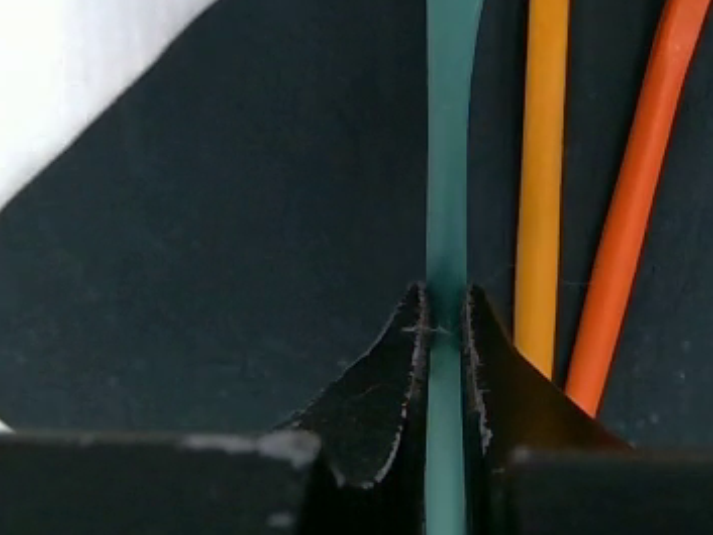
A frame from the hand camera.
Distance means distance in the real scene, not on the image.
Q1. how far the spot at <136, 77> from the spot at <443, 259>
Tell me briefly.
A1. ~78 millimetres

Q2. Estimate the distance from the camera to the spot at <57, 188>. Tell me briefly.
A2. Looks like 179 millimetres.

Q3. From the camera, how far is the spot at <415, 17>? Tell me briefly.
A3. Around 154 millimetres.

